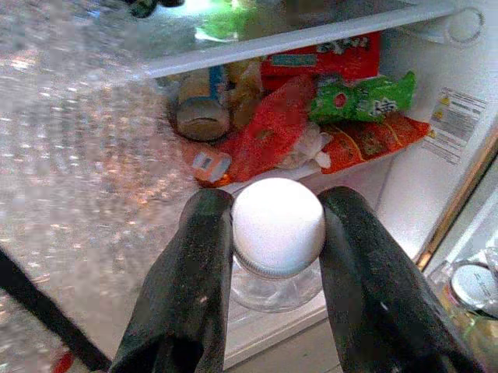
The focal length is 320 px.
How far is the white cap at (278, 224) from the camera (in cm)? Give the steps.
Physical span ≈ 2.9 cm
Edges: (277, 177), (281, 278)
Span in pixels = √((281 - 277)² + (278 - 177)²) = 101 px
Depth = focal length × physical span / span in pixels = 320 × 2.9 / 101 = 9.2 cm
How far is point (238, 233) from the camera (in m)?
0.089
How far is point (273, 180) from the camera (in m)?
0.095
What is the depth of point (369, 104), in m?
0.504
